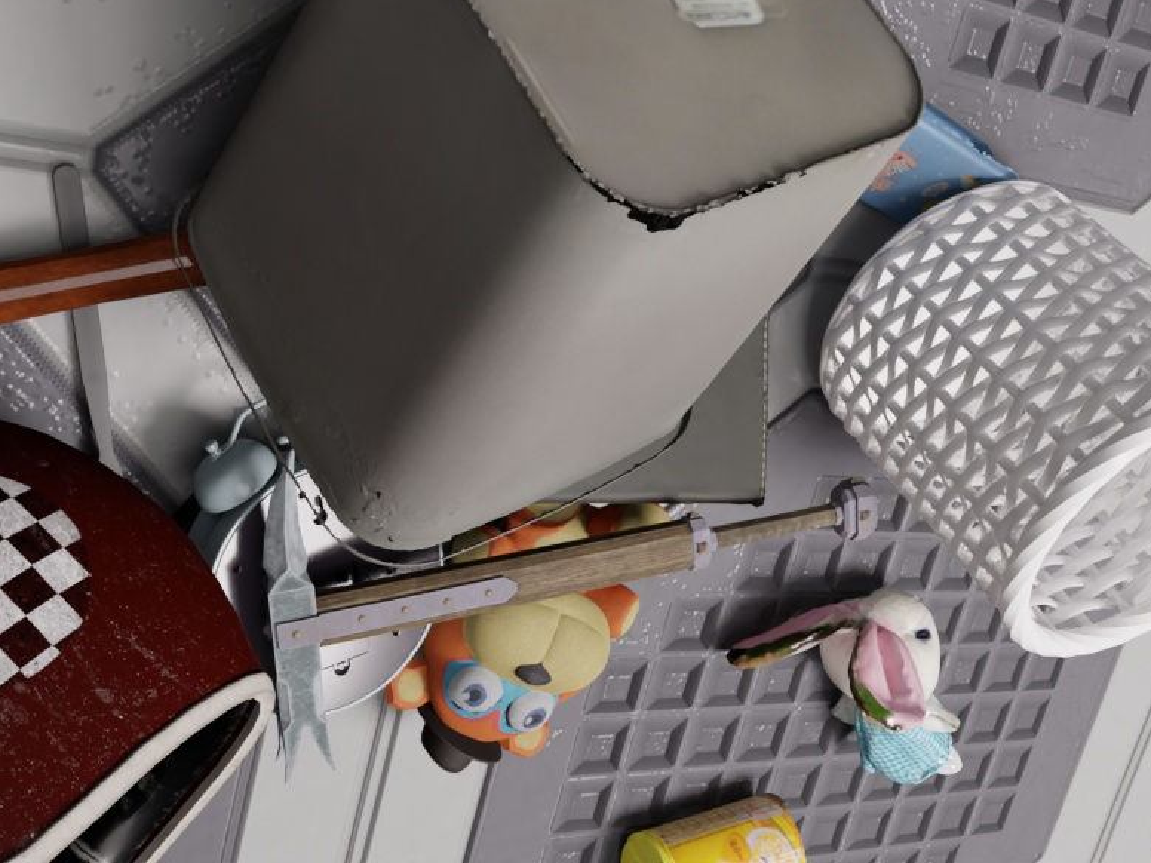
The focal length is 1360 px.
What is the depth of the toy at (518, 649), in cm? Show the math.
Opposite edges: (615, 504), (448, 772)
Real span ~ 16.6 cm
Span in the image = sqrt((615 - 448)**2 + (772 - 504)**2) = 316 px
Depth = focal length * real span / span in the image = 1360 * 16.6 / 316 = 71.4 cm
